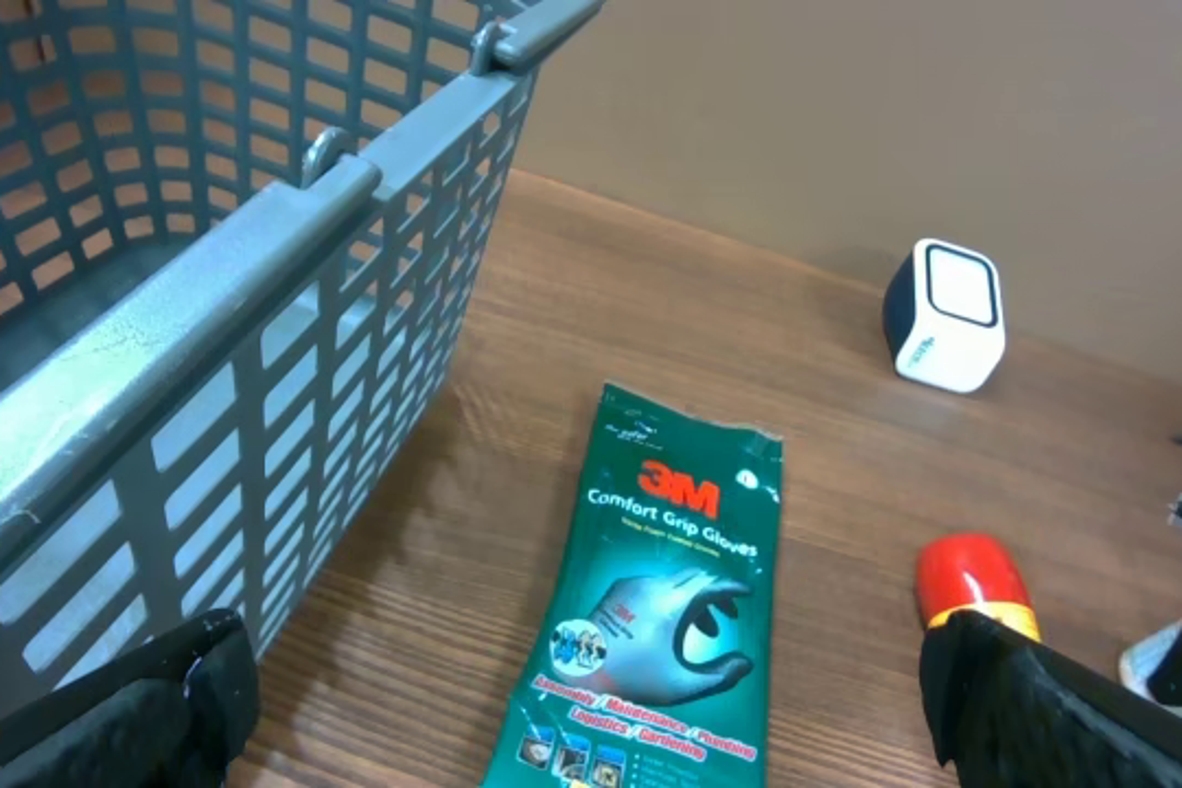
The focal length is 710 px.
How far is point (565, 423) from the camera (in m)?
0.504
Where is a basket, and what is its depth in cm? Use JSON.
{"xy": [187, 270], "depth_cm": 11.4}
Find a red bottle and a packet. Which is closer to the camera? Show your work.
Red bottle: at (970, 578), depth ~ 43.4 cm
Packet: at (638, 699), depth ~ 35.7 cm
Compare the depths: 35.7 < 43.4
Closer to the camera: packet
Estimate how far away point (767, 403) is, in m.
0.576
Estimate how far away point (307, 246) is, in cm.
12.9
